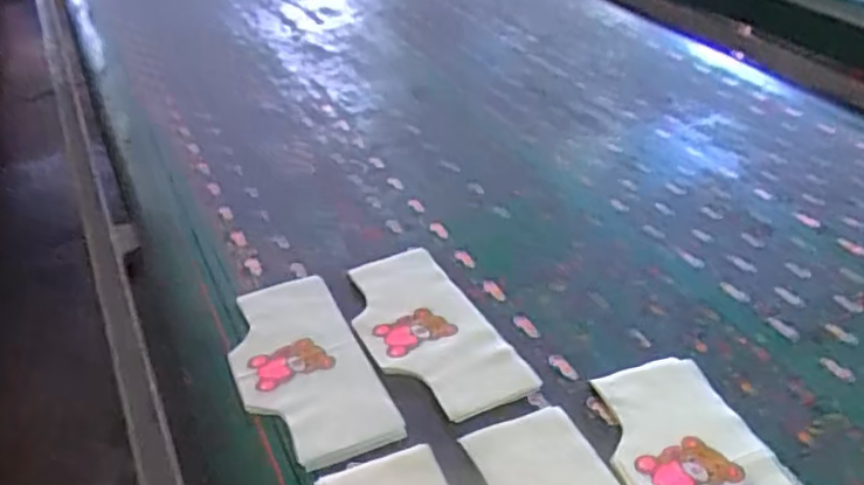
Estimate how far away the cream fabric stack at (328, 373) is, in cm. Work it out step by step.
Edge pixels: (255, 290), (350, 459)
Actual span ≈ 21.1 cm
Span in pixels = sqrt((350 - 255)^2 + (459 - 290)^2) = 194 px
Focal length ≈ 710 px
Depth = focal length * actual span / span in pixels = 710 * 21.1 / 194 = 77.2 cm
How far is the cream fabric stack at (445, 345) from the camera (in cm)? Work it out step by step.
Edge pixels: (360, 265), (491, 410)
Actual span ≈ 22.3 cm
Span in pixels = sqrt((491 - 360)^2 + (410 - 265)^2) = 195 px
Depth = focal length * actual span / span in pixels = 710 * 22.3 / 195 = 81.2 cm
